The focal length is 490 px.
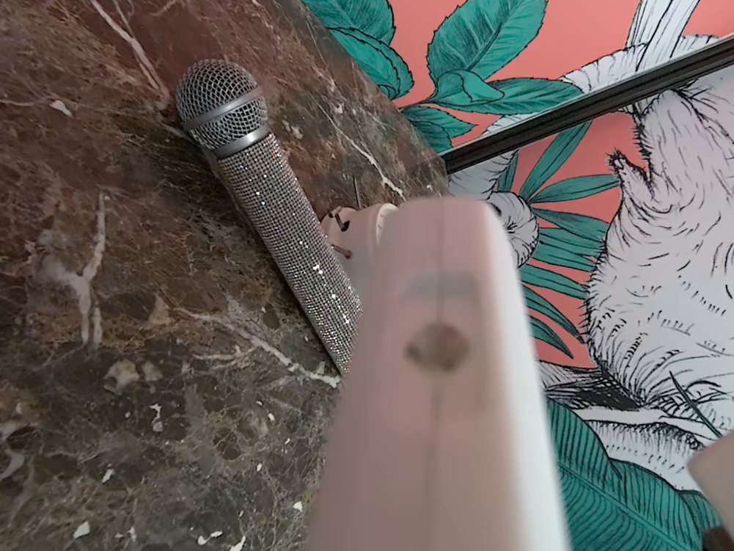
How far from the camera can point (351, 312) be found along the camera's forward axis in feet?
1.235

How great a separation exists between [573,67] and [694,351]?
0.462 meters

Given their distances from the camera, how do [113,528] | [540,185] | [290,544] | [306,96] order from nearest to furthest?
[113,528]
[290,544]
[306,96]
[540,185]

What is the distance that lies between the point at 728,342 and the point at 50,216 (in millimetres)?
805

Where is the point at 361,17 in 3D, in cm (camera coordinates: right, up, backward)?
(-0.4, 30.3, -61.5)

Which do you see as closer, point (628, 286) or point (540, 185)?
point (628, 286)

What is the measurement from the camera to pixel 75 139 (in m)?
0.264

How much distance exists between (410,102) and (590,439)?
1.894 feet

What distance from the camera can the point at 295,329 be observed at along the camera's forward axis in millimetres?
373

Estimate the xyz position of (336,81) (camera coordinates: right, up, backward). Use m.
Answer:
(-0.030, 0.201, -0.551)

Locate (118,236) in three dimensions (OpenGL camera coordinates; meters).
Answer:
(-0.119, 0.019, -0.271)

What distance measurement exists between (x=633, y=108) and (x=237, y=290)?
776mm

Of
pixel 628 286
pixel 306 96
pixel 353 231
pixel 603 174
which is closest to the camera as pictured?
pixel 353 231

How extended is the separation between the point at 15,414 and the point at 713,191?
0.862 m

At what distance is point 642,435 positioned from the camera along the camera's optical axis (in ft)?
2.314

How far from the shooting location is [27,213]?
0.775ft

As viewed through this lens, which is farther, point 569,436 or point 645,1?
point 569,436

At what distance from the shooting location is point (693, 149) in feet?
2.406

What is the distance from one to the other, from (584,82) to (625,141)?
0.398 feet

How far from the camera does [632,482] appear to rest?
703 mm

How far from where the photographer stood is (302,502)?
33.3 cm

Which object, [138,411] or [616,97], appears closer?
[138,411]

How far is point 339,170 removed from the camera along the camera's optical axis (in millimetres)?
505
